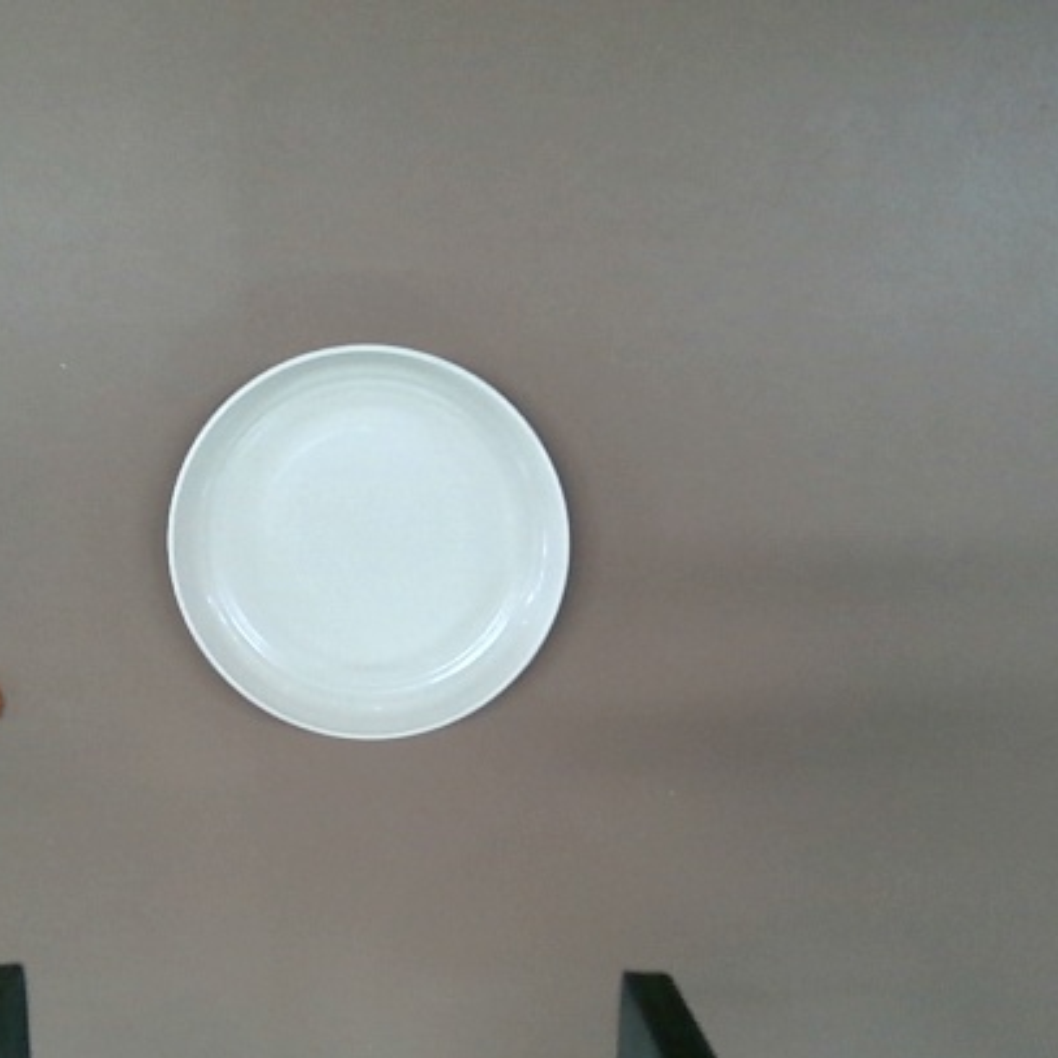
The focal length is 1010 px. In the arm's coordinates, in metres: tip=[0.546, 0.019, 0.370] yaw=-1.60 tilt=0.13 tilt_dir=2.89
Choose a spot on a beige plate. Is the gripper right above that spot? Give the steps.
Beige plate: pixel (370, 541)
Going straight down, the gripper lands at: (391, 572)
Error right in the image ~ -0.010 m
Error up in the image ~ 0.016 m
Image right, in the arm's axes = (cos(yaw), sin(yaw)) = (cos(-1.60), sin(-1.60)) = (-0.029, -1.000)
Image up, in the arm's axes = (-sin(yaw), cos(yaw)) = (1.000, -0.029)
Move = error right * image right + error up * image up = -0.010 * (-0.029, -1.000) + 0.016 * (1.000, -0.029) = (0.016, 0.010) m
New position = tip + move = (0.546, 0.019) + (0.016, 0.010) = (0.562, 0.029) m
Length of the move = sqrt(0.016**2 + 0.010**2) = 0.019 m
Lined up (within 0.02 m)? 0.019 < 0.02, so yes
